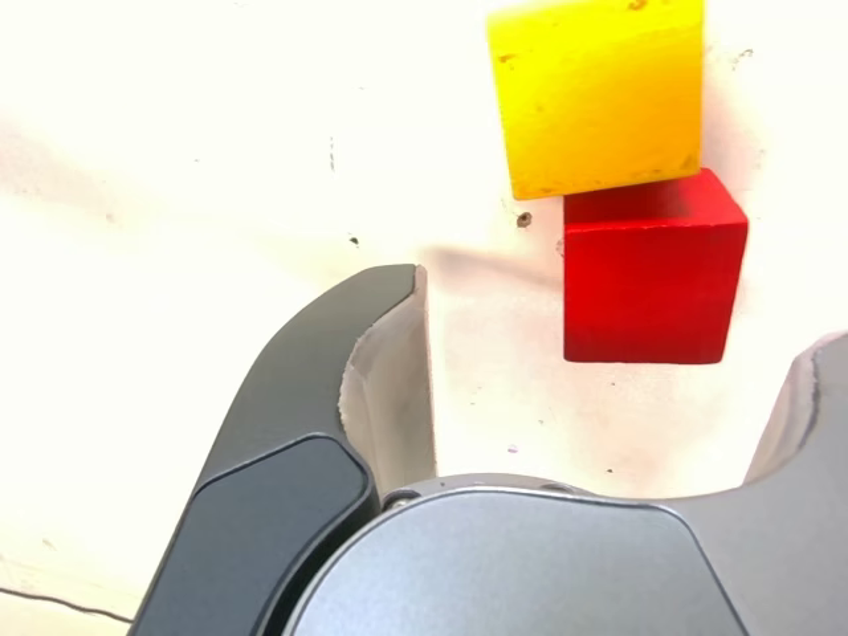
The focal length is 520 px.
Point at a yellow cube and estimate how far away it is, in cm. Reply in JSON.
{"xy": [596, 94], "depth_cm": 10.7}
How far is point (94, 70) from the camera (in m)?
0.17
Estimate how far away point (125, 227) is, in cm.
20.7
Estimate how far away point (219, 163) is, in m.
0.18
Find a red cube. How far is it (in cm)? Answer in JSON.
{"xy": [651, 272], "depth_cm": 12.4}
